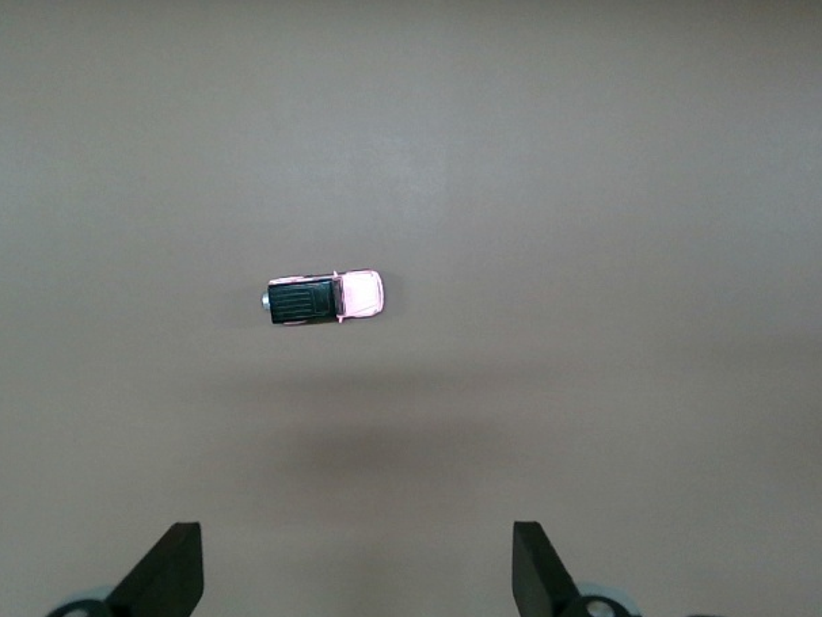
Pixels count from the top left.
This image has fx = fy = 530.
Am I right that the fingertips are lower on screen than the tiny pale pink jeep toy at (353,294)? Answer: yes
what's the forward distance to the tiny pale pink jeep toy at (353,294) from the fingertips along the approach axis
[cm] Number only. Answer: 42.2
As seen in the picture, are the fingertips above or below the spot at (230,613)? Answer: above
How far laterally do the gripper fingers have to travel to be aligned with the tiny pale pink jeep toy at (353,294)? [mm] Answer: 33 to the left
